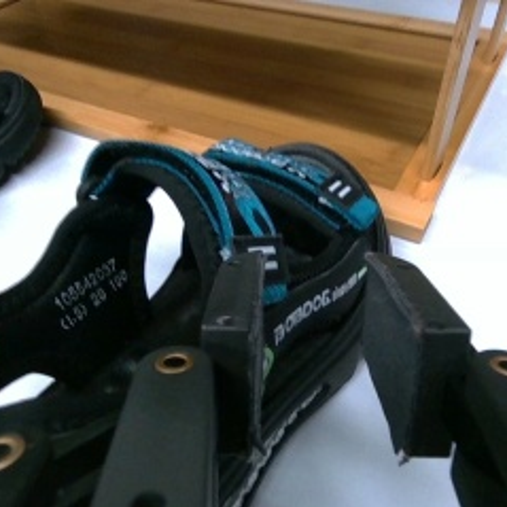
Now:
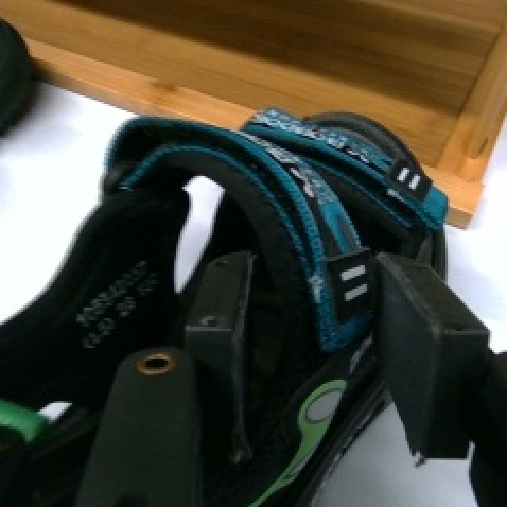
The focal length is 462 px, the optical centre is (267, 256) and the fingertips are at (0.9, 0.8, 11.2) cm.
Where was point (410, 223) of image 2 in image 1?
[339, 225]
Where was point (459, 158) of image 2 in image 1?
[415, 181]
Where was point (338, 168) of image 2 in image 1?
[279, 183]
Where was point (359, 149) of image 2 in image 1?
[299, 167]
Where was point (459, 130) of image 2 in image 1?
[416, 157]
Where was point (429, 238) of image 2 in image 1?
[361, 239]
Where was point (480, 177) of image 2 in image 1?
[434, 197]
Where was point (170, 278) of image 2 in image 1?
[141, 277]
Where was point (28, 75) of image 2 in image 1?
[40, 121]
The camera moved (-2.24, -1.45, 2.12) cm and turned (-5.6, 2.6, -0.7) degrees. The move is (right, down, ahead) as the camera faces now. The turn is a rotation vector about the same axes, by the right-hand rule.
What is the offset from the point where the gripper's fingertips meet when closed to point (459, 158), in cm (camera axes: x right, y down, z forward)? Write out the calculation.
Same point in image 1: (415, 181)
Lens distortion: small
With the camera's turn undone = (415, 181) rotated by (5.6, -2.6, 0.7) degrees = (396, 137)
Shift in x = 396 - 459 = -63 px
Pixels from centre = 396 - 267 = 129 px
Depth = (focal length × move right - pixels from centre × move ahead) / shift = (462 × (-2.24) - 129 × 2.12) / (-63) = (-1034.88 - 273.48) / (-63) = -1308.36 / (-63) = 20.8 cm
Right of the camera = (x - centre x) × depth / focal length = (459 - 267) × 20.8 / 462 = 8.6 cm
Down from the camera = (y - centre y) × depth / focal length = (158 - 256) × 20.8 / 462 = -4.4 cm
From the fingertips = (right, down, depth) - fingertips = (8.6, -4.4, 20.8) - (0.9, 0.8, 11.2) = (7.7, -5.2, 9.6) cm
Between the fingers? no
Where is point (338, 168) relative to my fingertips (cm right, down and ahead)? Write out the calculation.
Same point in image 1: (279, 183)
Lens distortion: small
With the camera's turn undone = (279, 183) rotated by (5.6, -2.6, 0.7) degrees = (259, 136)
Shift in x = 259 - 338 = -79 px
Pixels from centre = 259 - 267 = -8 px
Depth = (focal length × move right - pixels from centre × move ahead) / shift = (462 × (-2.24) - (-8) × 2.12) / (-79) = (-1034.88 - (-16.96)) / (-79) = -1017.92 / (-79) = 12.9 cm
Right of the camera = (x - centre x) × depth / focal length = (338 - 267) × 12.9 / 462 = 2.0 cm
Down from the camera = (y - centre y) × depth / focal length = (168 - 256) × 12.9 / 462 = -2.5 cm
From the fingertips = (right, down, depth) - fingertips = (2.0, -2.5, 12.9) - (0.9, 0.8, 11.2) = (1.1, -3.3, 1.7) cm
Between the fingers? no
